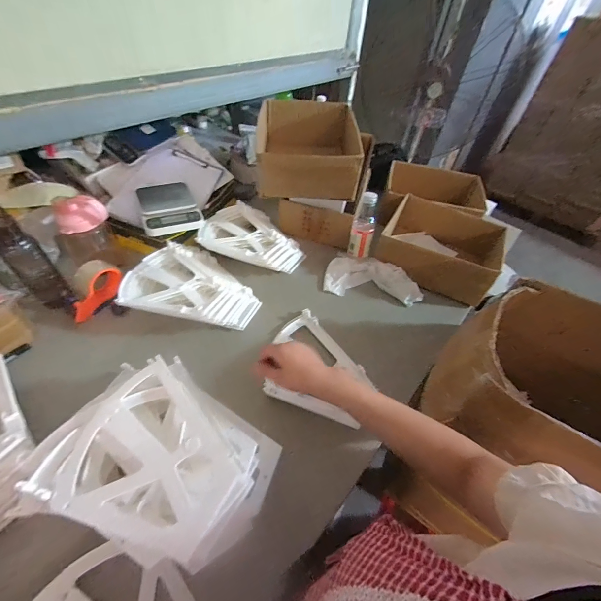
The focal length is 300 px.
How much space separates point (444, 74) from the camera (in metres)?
1.575

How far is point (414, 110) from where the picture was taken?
203.9 cm

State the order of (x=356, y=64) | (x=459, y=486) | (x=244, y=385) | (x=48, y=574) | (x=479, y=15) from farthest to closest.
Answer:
(x=479, y=15) → (x=356, y=64) → (x=244, y=385) → (x=48, y=574) → (x=459, y=486)

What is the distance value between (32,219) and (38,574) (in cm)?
78.7

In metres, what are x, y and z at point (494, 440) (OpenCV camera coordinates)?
(0.298, 0.214, 0.459)

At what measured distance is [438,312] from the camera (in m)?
1.081

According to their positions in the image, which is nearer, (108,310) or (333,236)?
(108,310)

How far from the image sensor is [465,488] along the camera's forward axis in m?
0.372

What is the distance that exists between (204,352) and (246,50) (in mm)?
980

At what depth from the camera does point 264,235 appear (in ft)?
2.767

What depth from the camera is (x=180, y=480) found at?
38.2 centimetres

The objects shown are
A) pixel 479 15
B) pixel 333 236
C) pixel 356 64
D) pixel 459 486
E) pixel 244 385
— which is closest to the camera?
pixel 459 486

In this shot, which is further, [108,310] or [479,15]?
[479,15]

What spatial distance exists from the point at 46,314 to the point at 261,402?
1.835 feet

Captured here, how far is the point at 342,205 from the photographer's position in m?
0.860

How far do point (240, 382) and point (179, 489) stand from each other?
0.330m

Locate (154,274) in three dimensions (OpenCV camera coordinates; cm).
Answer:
(-34.9, -6.3, 71.9)

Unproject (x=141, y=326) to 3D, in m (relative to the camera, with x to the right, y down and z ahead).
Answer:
(-0.393, 0.065, 0.739)

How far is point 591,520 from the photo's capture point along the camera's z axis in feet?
0.684

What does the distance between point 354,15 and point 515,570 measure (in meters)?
1.699

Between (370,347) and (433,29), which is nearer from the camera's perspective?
(370,347)

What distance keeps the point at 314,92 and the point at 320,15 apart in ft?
1.077

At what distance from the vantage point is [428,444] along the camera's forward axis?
1.307 ft
